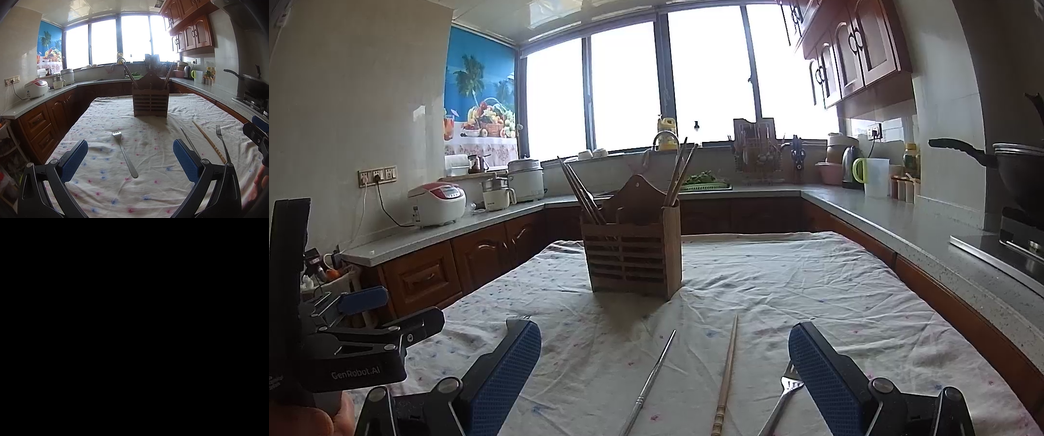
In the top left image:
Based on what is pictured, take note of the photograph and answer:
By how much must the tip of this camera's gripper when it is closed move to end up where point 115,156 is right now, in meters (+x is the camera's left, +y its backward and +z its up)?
(0.033, -0.101, -0.078)

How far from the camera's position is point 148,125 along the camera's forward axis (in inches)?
14.17

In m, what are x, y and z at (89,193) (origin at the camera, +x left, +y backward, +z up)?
(0.075, -0.135, -0.157)

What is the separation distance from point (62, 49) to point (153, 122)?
2.575 metres

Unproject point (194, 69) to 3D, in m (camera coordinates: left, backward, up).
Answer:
(-1.147, -1.452, 0.722)

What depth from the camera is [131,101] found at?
2.011 ft

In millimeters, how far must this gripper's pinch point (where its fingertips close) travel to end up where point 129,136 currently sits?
182

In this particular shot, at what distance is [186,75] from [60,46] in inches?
103.23

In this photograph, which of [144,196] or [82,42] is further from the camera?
[82,42]

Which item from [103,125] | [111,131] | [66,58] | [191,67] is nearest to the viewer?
[111,131]

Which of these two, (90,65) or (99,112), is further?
(90,65)

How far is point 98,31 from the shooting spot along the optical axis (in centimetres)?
170.7

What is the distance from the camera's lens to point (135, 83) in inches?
15.76

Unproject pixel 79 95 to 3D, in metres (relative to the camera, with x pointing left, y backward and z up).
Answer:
(0.761, -1.466, 0.231)

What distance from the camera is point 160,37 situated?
68.34 inches

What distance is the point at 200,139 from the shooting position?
0.847ft

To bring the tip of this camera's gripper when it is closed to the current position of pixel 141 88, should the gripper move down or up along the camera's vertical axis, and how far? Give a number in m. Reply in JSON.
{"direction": "up", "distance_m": 0.129}

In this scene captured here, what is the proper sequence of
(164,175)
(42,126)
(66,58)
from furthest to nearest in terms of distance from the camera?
(66,58) → (42,126) → (164,175)

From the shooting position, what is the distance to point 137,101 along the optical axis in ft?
1.348

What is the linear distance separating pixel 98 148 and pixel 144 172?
13.9 cm

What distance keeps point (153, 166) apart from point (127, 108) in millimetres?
361

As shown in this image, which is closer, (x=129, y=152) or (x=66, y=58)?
(x=129, y=152)

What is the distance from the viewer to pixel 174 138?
0.283 metres

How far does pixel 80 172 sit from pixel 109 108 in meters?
0.383

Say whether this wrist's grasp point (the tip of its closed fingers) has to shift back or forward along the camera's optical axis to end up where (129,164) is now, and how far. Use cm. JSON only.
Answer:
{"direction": "forward", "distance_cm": 7.8}

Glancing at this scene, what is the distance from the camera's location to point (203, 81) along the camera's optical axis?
1.030 metres

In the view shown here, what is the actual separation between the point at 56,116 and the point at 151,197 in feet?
3.903
